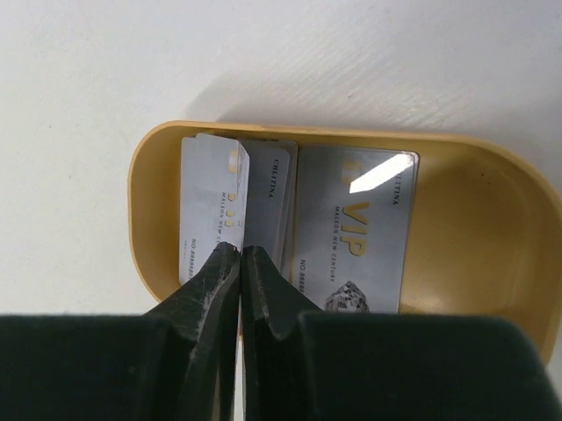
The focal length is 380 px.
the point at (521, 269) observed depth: 16 centimetres.
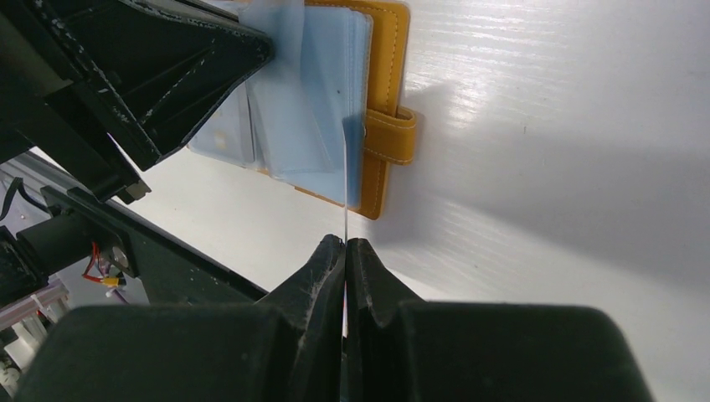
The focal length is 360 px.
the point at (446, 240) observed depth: 19 centimetres.
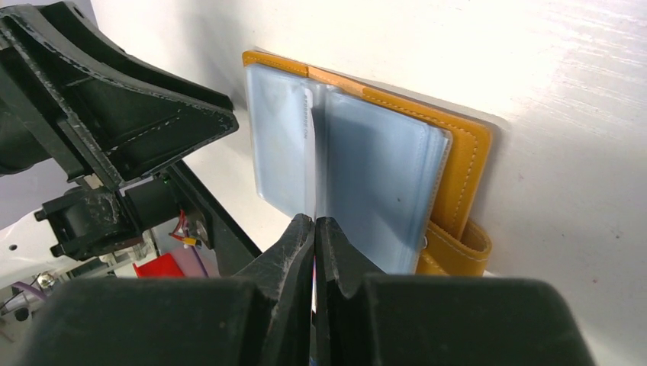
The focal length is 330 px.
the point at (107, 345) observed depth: 3 centimetres.
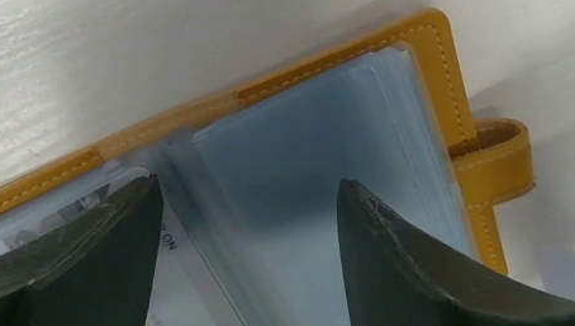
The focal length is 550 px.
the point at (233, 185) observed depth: 15 centimetres.
